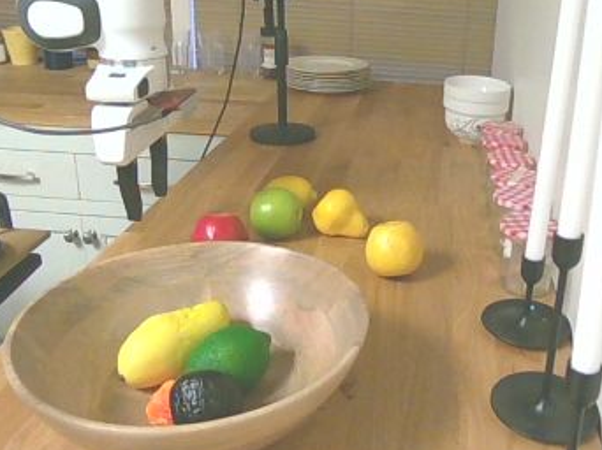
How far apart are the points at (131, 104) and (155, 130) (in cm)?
10.0
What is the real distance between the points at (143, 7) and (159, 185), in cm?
27.8
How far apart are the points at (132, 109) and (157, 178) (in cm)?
18.1
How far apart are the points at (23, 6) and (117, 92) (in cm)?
15.6
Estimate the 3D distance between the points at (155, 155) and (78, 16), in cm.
23.6
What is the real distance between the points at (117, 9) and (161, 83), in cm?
10.7
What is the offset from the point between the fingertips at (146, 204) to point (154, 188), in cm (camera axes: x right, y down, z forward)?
-0.2, -2.1, 3.5
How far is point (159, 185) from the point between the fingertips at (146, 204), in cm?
4.3
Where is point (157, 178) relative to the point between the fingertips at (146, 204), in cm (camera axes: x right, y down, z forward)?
0.5, -3.7, 2.9
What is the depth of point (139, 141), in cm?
90.3
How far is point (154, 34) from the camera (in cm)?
88.3
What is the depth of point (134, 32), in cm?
86.5
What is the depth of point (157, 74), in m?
0.894
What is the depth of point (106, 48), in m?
0.873
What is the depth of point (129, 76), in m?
0.867
